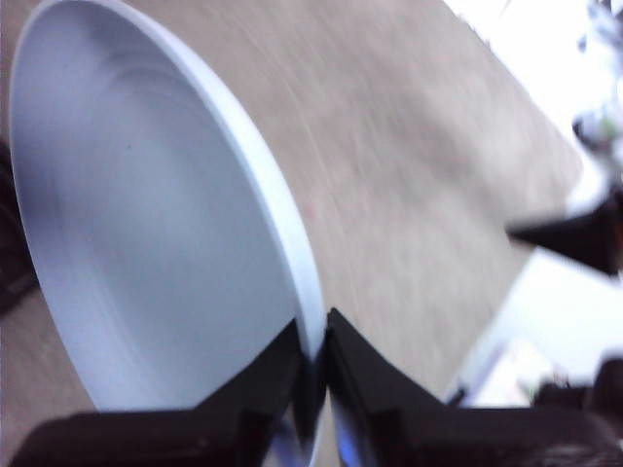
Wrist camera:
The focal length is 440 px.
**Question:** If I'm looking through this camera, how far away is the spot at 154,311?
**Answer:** Roughly 0.199 m

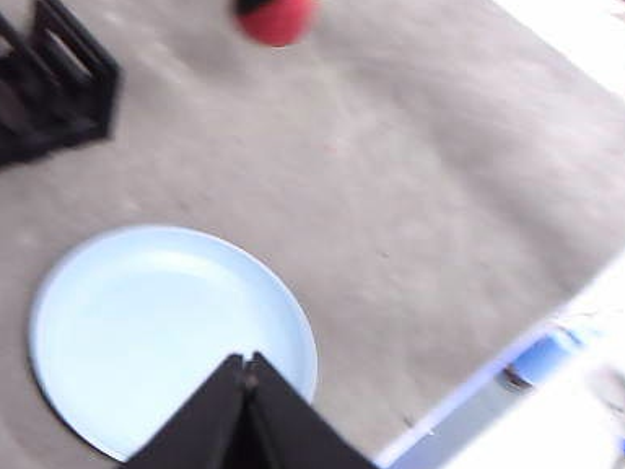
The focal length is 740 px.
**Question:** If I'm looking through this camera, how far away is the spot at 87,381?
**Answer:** Roughly 0.488 m

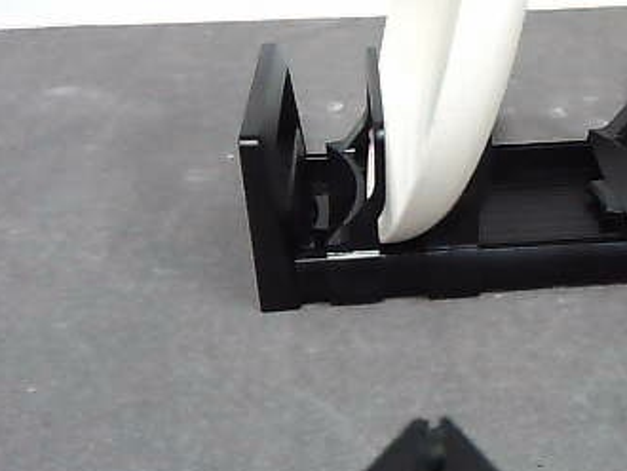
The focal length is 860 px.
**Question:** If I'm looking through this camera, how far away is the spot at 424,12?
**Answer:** Roughly 0.427 m

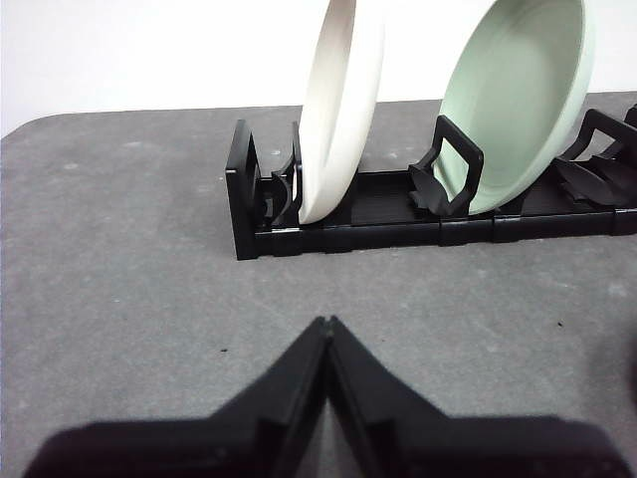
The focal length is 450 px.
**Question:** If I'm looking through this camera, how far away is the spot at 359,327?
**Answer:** Roughly 0.298 m

